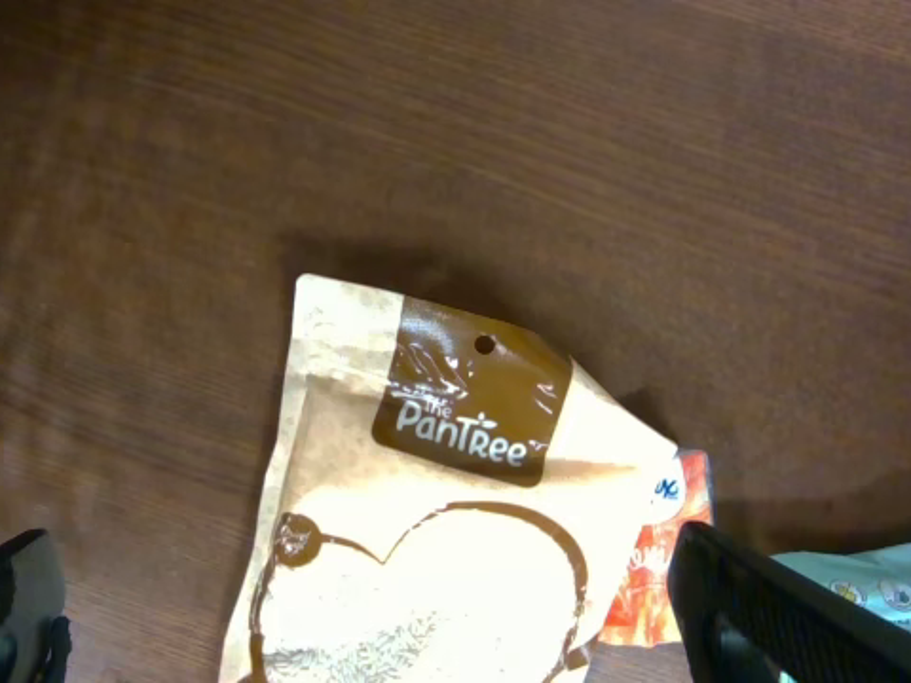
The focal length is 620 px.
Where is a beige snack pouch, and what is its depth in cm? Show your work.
Position in the image: (464, 467)
Edges: (265, 478), (630, 552)
Span in the image = sqrt((630 - 265)^2 + (552 - 478)^2) = 372 px
Actual span: about 15.1 cm
Distance = focal length * actual span / span in the image = 620 * 15.1 / 372 = 25.2 cm
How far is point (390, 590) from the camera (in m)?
0.256
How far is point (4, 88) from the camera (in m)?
0.281
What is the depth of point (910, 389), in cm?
26.6
